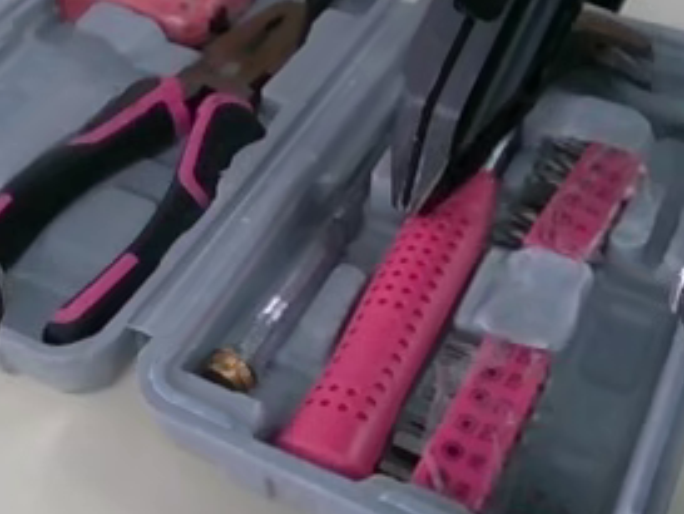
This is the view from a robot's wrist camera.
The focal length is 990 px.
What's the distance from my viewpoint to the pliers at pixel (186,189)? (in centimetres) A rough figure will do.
Its depth is about 28 centimetres.
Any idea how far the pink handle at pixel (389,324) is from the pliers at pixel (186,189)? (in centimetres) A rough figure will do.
Somewhere around 7 centimetres.
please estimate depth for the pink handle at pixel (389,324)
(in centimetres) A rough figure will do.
Looks like 24 centimetres.
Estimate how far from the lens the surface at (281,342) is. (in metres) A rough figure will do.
Somewhere near 0.25 metres.
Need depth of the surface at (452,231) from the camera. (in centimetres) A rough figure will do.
About 26 centimetres from the camera.
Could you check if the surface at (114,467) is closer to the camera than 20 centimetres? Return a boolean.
False
